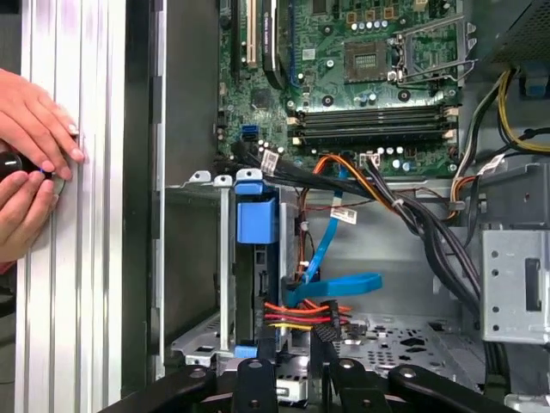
**The table at pixel (76, 257) to the drive cage at pixel (202, 257), how far?**
208 mm.

**The drive cage at pixel (202, 257) or the point at (118, 199): which one is nearer the camera?**
The drive cage at pixel (202, 257).

**What distance is the table at pixel (76, 257) from the camera at?**
437 mm.

**Tell me how far into the scene the point at (23, 318) sits, measured from the camera.**
450 mm.

**Is the point at (106, 147) more than 200 mm from where the picture was taken? Reply YES or NO.**
YES.

**Which lies at a shorter distance from the camera: the point at (163, 38) or the point at (61, 345)?**
The point at (163, 38).

